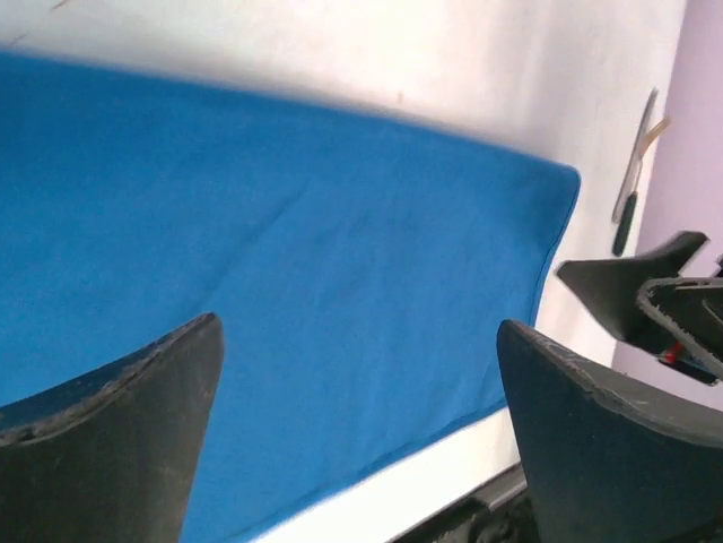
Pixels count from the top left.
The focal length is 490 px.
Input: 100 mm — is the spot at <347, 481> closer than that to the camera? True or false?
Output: false
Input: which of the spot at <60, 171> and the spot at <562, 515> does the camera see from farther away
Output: the spot at <60, 171>
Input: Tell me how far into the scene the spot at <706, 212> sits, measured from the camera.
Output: approx. 676 mm
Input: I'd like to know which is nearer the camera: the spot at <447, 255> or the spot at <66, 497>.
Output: the spot at <66, 497>
